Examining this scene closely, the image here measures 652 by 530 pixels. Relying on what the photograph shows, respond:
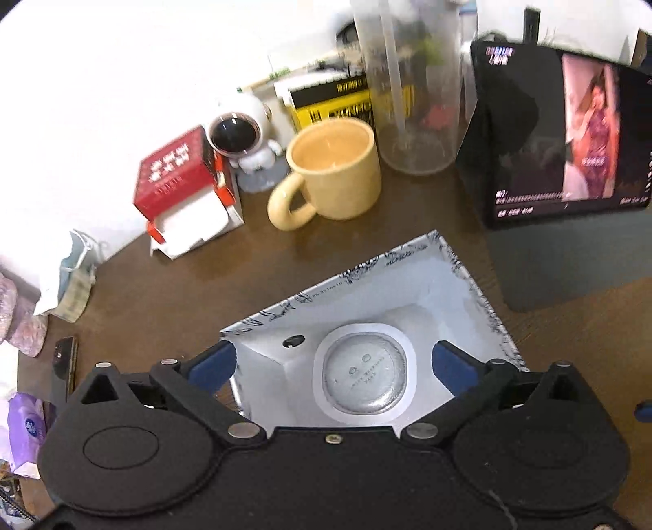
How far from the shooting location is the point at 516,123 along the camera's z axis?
0.711ft

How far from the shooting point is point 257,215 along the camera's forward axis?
36.5 centimetres

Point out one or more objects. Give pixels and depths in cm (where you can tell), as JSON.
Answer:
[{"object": "pale yellow ceramic mug", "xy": [333, 175], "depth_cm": 27.4}, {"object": "tall clear plastic pitcher", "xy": [415, 89]}]

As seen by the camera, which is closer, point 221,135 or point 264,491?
point 264,491

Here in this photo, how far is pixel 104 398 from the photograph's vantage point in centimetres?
6.8

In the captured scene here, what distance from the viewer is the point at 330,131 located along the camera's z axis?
31.2 cm

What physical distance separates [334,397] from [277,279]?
0.467 feet

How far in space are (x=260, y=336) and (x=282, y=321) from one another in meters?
0.022

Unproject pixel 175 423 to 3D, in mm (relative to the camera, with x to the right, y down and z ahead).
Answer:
(-37, 36, 57)

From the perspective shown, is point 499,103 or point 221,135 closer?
point 499,103

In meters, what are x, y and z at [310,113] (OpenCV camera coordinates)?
(-0.028, -0.184, 0.330)

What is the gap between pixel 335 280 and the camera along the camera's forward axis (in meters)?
0.182

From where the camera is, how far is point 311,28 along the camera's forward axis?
11.80 inches

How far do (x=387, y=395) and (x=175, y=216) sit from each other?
0.300 m

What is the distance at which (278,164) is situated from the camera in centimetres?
38.8

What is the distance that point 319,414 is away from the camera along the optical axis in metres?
0.230

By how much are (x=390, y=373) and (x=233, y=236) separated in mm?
248
